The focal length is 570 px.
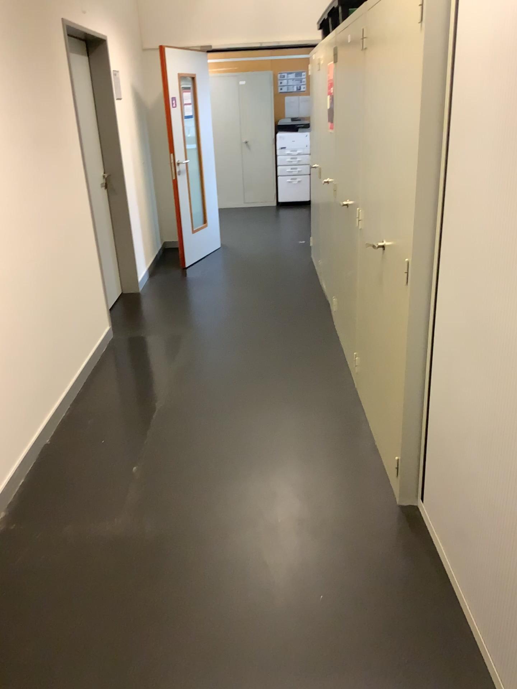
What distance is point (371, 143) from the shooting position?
8.16 feet

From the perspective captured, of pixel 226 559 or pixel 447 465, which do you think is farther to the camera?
pixel 226 559

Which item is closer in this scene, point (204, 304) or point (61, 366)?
point (61, 366)

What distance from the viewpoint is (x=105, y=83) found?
15.1 feet

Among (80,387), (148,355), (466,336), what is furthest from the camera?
(148,355)

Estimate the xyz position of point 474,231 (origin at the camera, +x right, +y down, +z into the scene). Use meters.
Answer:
(0.58, -0.28, 1.54)

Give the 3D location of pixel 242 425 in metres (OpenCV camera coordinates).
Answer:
(-0.08, 0.45, 2.92)

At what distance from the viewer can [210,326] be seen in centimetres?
427

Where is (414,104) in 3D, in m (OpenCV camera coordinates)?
(0.50, -0.74, 1.82)

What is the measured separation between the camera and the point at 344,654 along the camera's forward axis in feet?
5.53

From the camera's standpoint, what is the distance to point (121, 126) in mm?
4953

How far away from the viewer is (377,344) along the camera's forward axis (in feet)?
8.33

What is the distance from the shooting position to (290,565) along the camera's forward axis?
2.02 meters

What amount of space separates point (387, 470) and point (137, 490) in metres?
1.08

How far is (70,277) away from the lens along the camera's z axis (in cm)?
326

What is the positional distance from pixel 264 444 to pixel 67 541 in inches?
38.6

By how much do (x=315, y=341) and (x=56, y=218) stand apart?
182 centimetres

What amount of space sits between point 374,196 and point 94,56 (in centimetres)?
297

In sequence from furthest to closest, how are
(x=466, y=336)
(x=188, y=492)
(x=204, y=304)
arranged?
(x=204, y=304) → (x=188, y=492) → (x=466, y=336)

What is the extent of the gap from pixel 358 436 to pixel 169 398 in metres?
1.09

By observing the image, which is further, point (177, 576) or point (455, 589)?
point (177, 576)

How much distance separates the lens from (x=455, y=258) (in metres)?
1.67

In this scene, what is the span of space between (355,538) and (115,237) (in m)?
3.40
